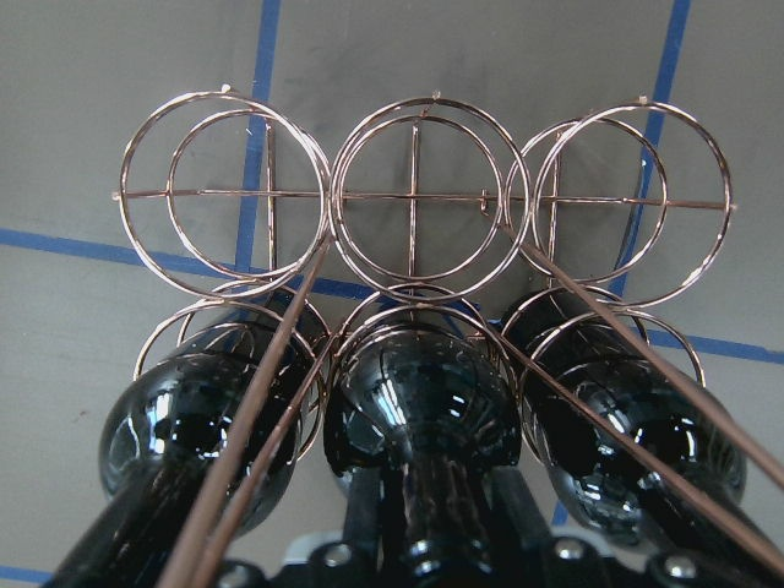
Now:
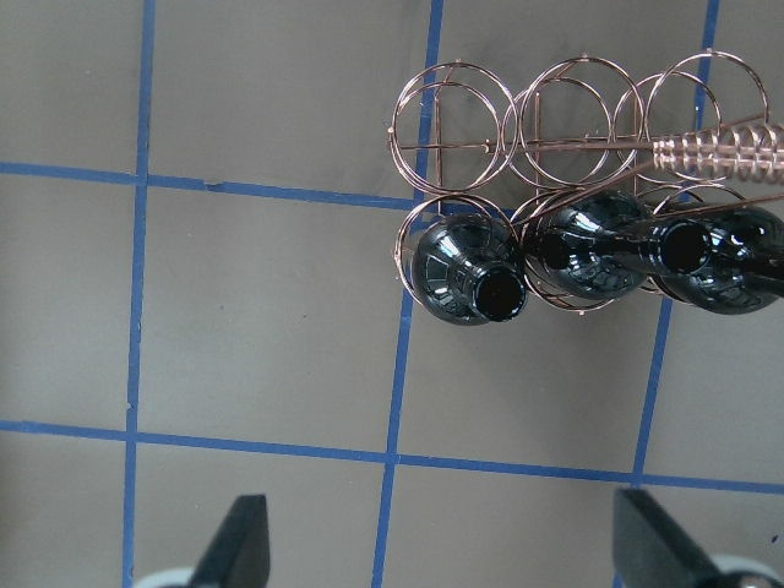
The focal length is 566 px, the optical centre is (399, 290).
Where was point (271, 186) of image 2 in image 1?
[32, 234]
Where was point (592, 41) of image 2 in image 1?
[500, 54]
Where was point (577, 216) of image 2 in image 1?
[384, 384]
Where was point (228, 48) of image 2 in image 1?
out of view
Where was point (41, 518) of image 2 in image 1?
out of view
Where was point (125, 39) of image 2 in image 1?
out of view
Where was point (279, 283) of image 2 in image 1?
[48, 367]
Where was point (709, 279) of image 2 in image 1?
[599, 493]
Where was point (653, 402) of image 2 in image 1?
hidden
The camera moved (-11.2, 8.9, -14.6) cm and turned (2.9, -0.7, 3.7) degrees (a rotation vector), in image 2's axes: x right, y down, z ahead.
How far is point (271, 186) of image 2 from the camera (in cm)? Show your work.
In image 1: (32, 234)
Lens distortion: small
Without the rotation = (32, 234) rotated by (-2.9, 0.7, -3.7) degrees = (41, 286)
Disparity in x = 41 - 271 = -230 px
Pixels from centre = 41 - 399 = -358 px
Depth = (focal length × move right - pixels from centre × move ahead) / disparity = (566 × (-11.2) - (-358) × (-14.6)) / (-230) = (-6339.2 - 5226.8) / (-230) = -11566 / (-230) = 50.3 cm
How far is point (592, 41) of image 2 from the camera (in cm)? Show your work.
In image 1: (500, 54)
Lens distortion: small
Without the rotation = (500, 54) rotated by (-2.9, 0.7, -3.7) degrees = (491, 80)
Disparity in x = 491 - 592 = -101 px
Pixels from centre = 491 - 399 = 92 px
Depth = (focal length × move right - pixels from centre × move ahead) / disparity = (566 × (-11.2) - 92 × (-14.6)) / (-101) = (-6339.2 - (-1343.2)) / (-101) = -4996 / (-101) = 49.5 cm
